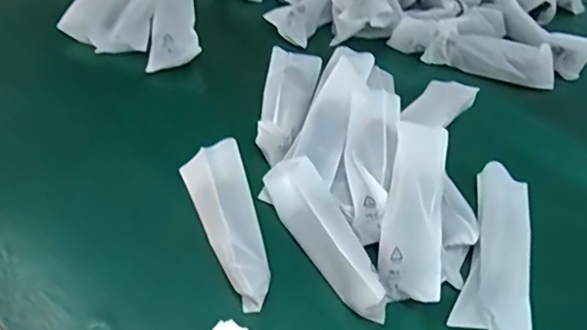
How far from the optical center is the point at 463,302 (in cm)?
42.5

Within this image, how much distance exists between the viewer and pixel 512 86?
63.1cm

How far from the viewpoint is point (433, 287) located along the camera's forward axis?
415mm

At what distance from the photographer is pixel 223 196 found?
1.542 feet

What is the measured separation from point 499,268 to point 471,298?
1.30 inches

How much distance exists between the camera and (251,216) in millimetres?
466

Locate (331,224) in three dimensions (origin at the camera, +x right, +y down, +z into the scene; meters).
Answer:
(0.031, 0.049, 0.452)

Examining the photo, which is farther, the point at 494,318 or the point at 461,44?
the point at 461,44

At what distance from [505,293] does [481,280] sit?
0.79 inches

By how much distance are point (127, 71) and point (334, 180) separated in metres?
0.290

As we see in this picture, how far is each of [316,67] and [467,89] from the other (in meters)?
0.160

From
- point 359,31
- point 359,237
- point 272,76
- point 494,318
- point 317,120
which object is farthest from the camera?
point 359,31

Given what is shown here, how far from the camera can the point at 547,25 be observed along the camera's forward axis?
0.703m

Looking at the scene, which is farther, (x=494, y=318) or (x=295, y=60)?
(x=295, y=60)

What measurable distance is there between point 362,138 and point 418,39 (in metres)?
0.199

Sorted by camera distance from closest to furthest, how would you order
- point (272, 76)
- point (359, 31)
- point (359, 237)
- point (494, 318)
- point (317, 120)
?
point (494, 318) → point (359, 237) → point (317, 120) → point (272, 76) → point (359, 31)

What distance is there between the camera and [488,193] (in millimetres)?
484

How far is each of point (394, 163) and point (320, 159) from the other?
0.073 metres

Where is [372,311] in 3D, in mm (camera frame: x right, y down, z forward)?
(61, 113, 422)

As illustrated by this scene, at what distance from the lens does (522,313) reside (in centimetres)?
41.6

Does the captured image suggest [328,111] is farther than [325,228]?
Yes

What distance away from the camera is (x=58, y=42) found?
2.142ft

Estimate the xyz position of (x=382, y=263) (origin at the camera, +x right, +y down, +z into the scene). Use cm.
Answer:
(7.2, 8.0, 44.2)
